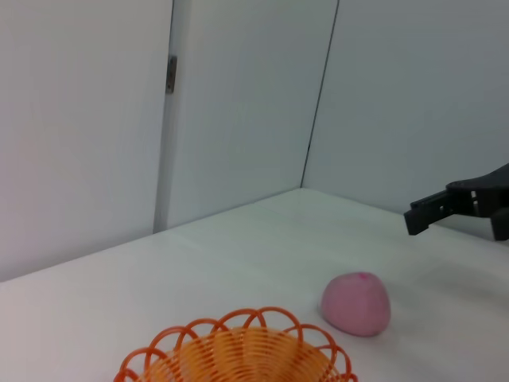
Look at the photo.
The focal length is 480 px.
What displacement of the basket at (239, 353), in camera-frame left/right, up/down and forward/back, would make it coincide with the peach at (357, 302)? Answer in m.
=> right by 0.105 meters, up by 0.021 meters, forward by 0.076 meters
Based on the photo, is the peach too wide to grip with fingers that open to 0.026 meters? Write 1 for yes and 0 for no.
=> 1
